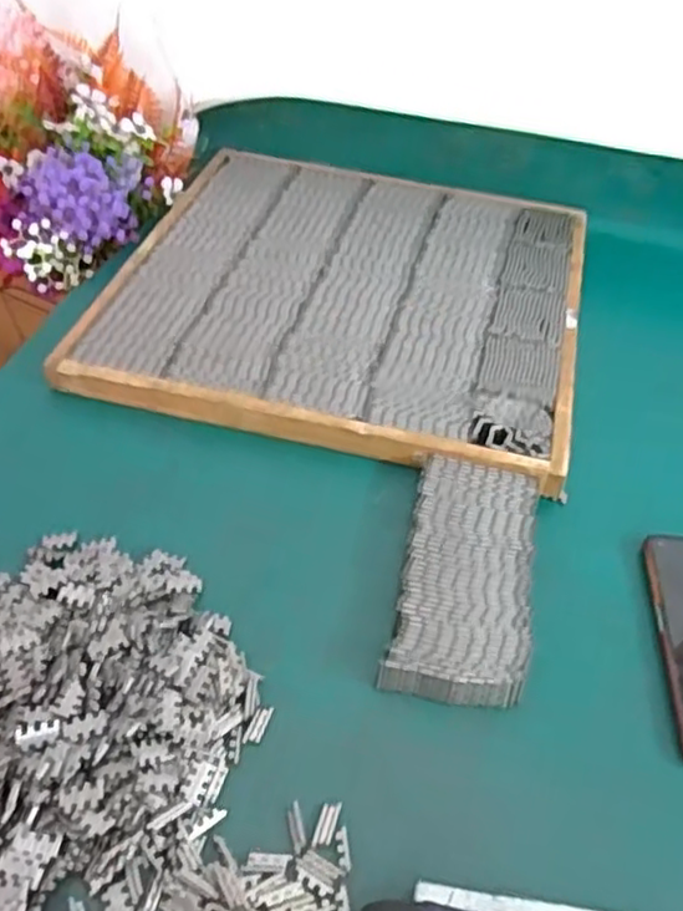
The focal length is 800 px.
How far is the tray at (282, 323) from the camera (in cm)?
71.7
